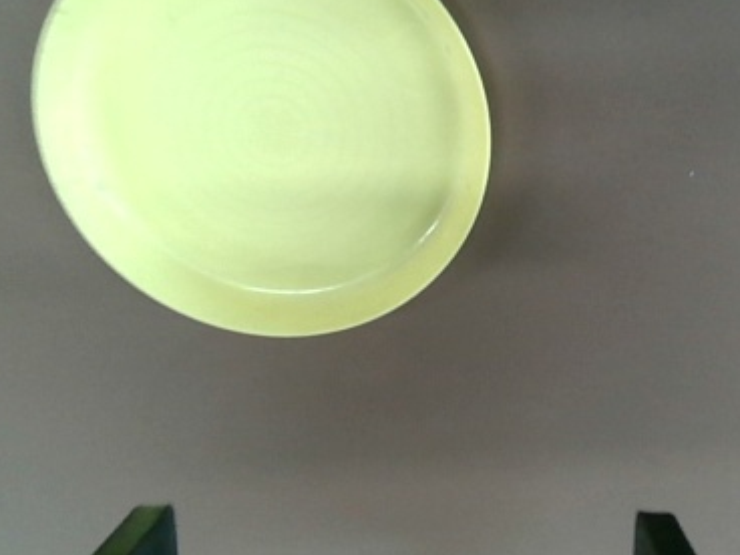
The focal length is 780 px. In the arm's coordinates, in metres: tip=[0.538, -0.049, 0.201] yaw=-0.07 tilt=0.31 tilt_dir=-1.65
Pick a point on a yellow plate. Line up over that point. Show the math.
Yellow plate: pixel (264, 115)
Where the gripper would land: (435, 192)
Error right in the picture ≈ -0.073 m
Error up in the picture ≈ 0.035 m
Picture right, in the arm's axes = (cos(yaw), sin(yaw)) = (cos(-0.07), sin(-0.07)) = (0.998, -0.070)
Picture up, in the arm's axes = (-sin(yaw), cos(yaw)) = (0.070, 0.998)
Move = error right × picture right + error up × picture up = -0.073 × (0.998, -0.070) + 0.035 × (0.070, 0.998) = (-0.070, 0.040) m
New position = tip + move = (0.538, -0.049) + (-0.070, 0.040) = (0.468, -0.009) m
Length of the move = √((-0.070)² + 0.040²) = 0.081 m
Lined up to begin with (within 0.02 m)? 0.081 ≥ 0.02, so no
